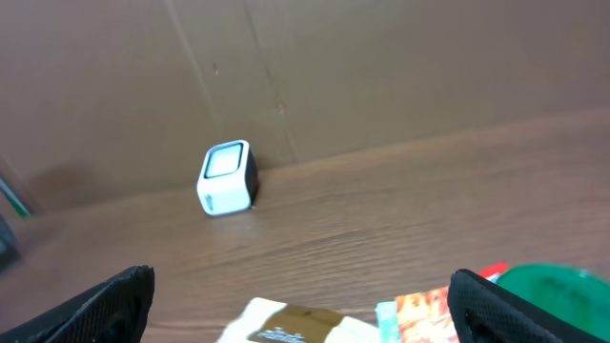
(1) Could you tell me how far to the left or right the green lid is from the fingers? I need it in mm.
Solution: 148 to the right
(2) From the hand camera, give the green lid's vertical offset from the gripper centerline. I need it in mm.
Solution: 62 down
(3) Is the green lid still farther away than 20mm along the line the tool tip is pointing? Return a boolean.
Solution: true
